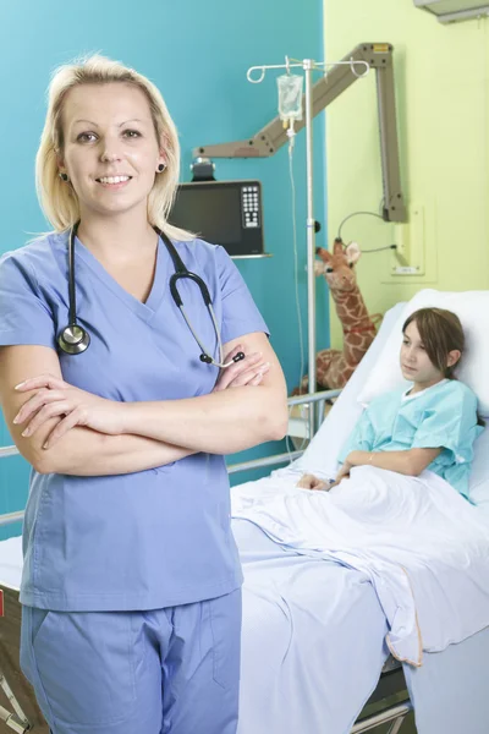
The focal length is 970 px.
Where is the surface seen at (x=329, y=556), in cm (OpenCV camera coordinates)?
(20, 45, 228)

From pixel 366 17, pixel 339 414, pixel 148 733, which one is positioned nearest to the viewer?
pixel 148 733

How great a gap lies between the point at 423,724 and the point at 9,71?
2.41 meters

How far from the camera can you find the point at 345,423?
3.09 m

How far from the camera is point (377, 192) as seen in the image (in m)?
3.92

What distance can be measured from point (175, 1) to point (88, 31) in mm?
425

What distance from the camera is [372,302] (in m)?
3.99

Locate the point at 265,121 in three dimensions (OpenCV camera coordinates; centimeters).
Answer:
(9, -101, 400)

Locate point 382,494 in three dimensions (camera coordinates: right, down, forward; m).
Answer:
(0.36, 0.33, 2.51)

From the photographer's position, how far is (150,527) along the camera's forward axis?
4.53 feet

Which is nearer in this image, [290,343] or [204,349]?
[204,349]

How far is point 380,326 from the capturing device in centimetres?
369

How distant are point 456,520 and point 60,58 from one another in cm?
208

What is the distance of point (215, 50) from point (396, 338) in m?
1.47

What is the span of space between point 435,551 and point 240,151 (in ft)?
6.19

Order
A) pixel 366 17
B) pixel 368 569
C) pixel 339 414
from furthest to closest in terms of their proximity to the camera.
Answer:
1. pixel 366 17
2. pixel 339 414
3. pixel 368 569

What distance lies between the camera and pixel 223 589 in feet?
4.70

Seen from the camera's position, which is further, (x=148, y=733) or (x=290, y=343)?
(x=290, y=343)

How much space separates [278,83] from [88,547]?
2.56m

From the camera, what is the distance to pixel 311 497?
8.40 feet

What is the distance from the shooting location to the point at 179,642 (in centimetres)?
138

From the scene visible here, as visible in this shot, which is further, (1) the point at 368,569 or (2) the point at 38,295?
(1) the point at 368,569

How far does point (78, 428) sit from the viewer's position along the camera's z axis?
53.4 inches
